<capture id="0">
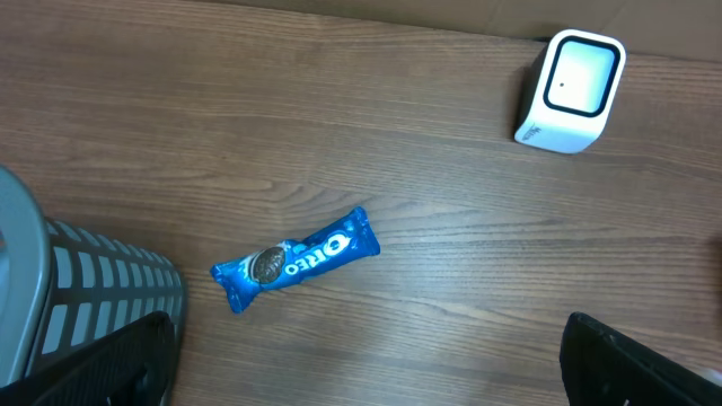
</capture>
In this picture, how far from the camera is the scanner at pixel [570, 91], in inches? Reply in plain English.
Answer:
The distance from the camera to the scanner at pixel [570, 91] is 16.7 in.
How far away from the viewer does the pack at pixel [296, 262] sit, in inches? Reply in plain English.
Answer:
Measured from the camera, the pack at pixel [296, 262] is 16.7 in away.
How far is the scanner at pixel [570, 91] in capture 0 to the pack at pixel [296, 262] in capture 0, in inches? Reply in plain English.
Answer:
The straight-line distance between the scanner at pixel [570, 91] in capture 0 and the pack at pixel [296, 262] in capture 0 is 14.8 in.
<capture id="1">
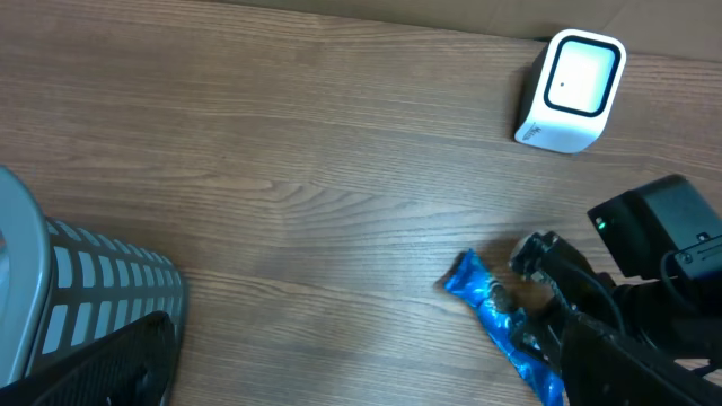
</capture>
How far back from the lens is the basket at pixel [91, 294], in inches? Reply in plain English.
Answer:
The basket at pixel [91, 294] sits 9.9 in from the camera.
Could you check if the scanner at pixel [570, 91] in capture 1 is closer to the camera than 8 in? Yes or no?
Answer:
No.
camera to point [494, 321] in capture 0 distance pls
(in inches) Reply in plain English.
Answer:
The camera is separated from point [494, 321] in capture 0 by 17.4 in.
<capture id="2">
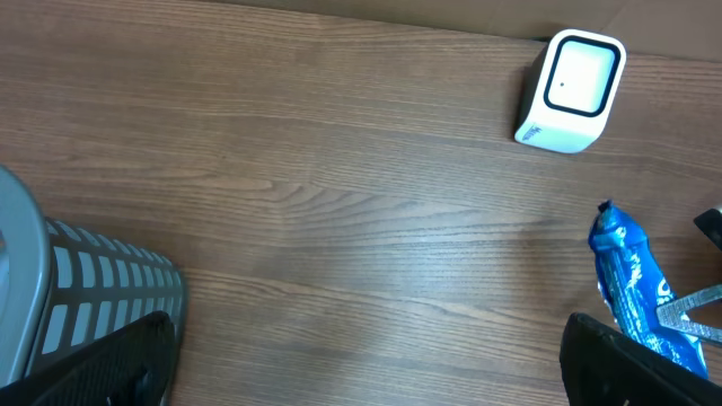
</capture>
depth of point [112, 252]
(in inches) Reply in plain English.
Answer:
The distance from the camera to point [112, 252] comes out to 11.5 in.
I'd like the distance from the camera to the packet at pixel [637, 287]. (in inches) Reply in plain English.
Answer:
The camera is separated from the packet at pixel [637, 287] by 12.1 in.
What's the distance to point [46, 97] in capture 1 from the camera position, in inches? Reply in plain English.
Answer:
The image puts point [46, 97] in capture 1 at a depth of 19.4 in.
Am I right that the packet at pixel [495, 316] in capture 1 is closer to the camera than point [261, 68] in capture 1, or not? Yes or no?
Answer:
Yes.
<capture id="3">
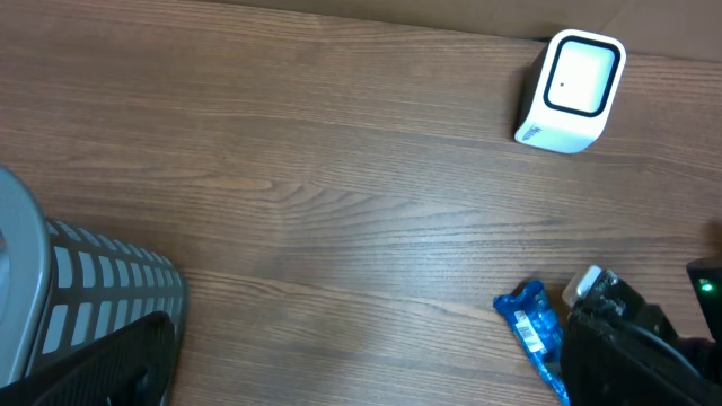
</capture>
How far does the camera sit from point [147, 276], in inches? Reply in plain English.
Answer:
Looking through the camera, point [147, 276] is about 13.0 in away.
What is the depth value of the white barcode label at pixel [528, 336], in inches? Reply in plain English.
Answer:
From the lens, the white barcode label at pixel [528, 336] is about 16.1 in away.
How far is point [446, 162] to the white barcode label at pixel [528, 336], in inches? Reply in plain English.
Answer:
distance from point [446, 162] to the white barcode label at pixel [528, 336] is roughly 9.0 in
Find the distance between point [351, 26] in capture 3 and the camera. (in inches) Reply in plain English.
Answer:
Measured from the camera, point [351, 26] in capture 3 is 20.4 in away.
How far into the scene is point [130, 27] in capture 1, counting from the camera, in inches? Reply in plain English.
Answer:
Along the camera's viewing axis, point [130, 27] in capture 1 is 20.3 in out.
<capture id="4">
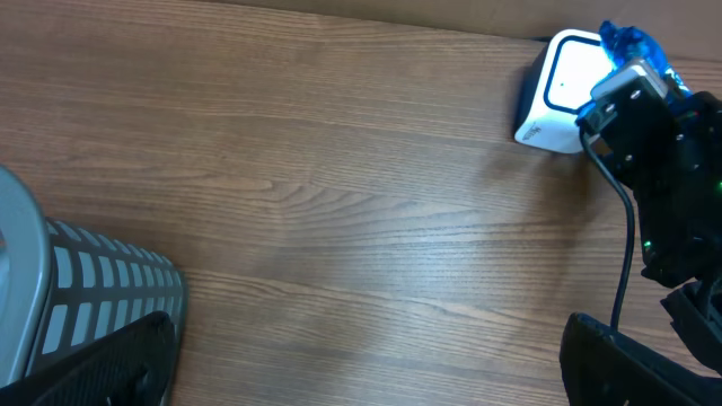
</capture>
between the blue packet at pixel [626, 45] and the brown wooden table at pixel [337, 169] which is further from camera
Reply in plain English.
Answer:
Measured from the camera, the farther of the blue packet at pixel [626, 45] and the brown wooden table at pixel [337, 169] is the brown wooden table.
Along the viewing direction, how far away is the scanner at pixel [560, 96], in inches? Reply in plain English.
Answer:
The depth of the scanner at pixel [560, 96] is 16.7 in.
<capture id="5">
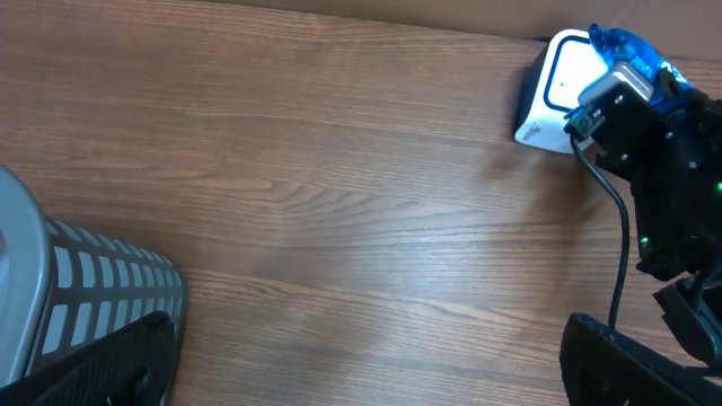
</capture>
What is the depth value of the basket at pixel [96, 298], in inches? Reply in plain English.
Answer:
Measured from the camera, the basket at pixel [96, 298] is 9.9 in away.
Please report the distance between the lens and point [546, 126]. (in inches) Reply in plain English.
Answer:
The z-distance from the camera to point [546, 126] is 17.1 in.
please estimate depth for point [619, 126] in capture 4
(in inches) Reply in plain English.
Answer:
Point [619, 126] in capture 4 sits 12.4 in from the camera.
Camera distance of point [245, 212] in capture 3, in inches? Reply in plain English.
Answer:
The camera depth at point [245, 212] in capture 3 is 18.4 in.
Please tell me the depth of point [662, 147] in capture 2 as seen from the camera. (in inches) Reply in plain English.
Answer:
Looking through the camera, point [662, 147] in capture 2 is about 19.1 in away.
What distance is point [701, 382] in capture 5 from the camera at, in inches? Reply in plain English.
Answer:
Seen from the camera, point [701, 382] in capture 5 lies at a depth of 2.4 in.
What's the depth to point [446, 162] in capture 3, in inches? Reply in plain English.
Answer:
The range from the camera to point [446, 162] in capture 3 is 18.9 in.
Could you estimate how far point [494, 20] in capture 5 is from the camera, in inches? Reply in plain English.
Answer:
Along the camera's viewing axis, point [494, 20] in capture 5 is 19.3 in out.
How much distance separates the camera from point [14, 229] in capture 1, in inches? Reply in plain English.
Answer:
Point [14, 229] in capture 1 appears at a camera distance of 7.4 in.
